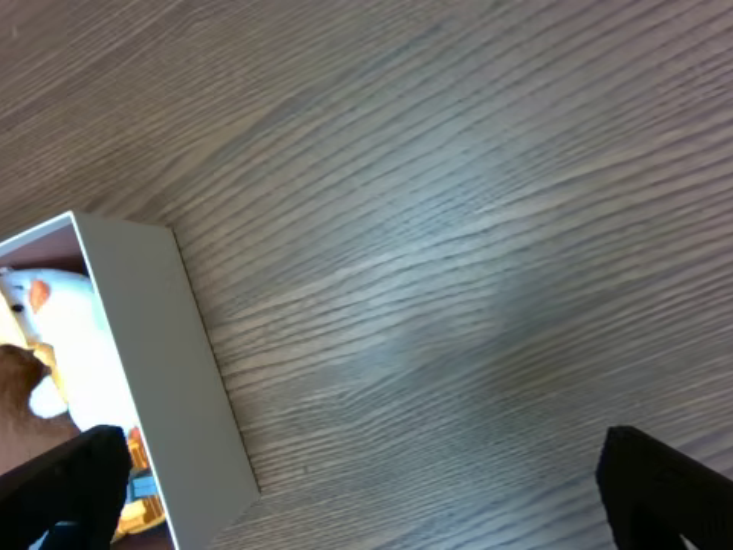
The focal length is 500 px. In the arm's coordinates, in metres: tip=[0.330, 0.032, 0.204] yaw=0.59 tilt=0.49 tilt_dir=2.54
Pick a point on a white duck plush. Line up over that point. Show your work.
White duck plush: at (57, 307)
Going straight down, the gripper lands at: (426, 336)
Error right in the image ~ -0.213 m
Error up in the image ~ 0.018 m
Image right, in the arm's axes = (cos(yaw), sin(yaw)) = (cos(0.59), sin(0.59)) = (0.831, 0.556)
Image up, in the arm's axes = (-sin(yaw), cos(yaw)) = (-0.556, 0.831)
Move = error right * image right + error up * image up = -0.213 * (0.831, 0.556) + 0.018 * (-0.556, 0.831) = (-0.187, -0.103) m
Goal = tip + move = (0.330, 0.032) + (-0.187, -0.103) = (0.143, -0.071) m
Distance to move = sqrt((-0.187)**2 + (-0.103)**2) = 0.213 m
Lined up to begin with (within 0.02 m)? 0.213 >= 0.02, so no
